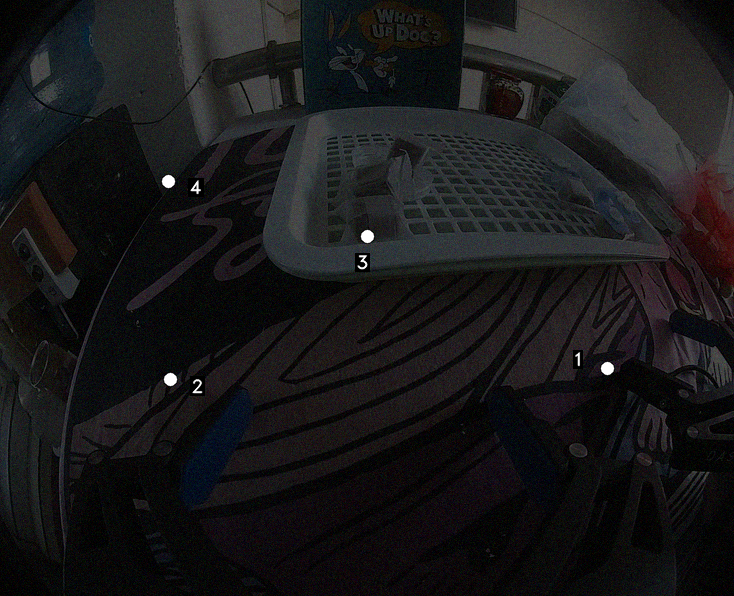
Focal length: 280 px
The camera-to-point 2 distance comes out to 11.3 centimetres.
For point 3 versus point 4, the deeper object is point 4.
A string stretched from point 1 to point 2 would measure 23.4 centimetres.
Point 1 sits 11.4 centimetres from the camera.
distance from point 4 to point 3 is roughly 42.3 centimetres
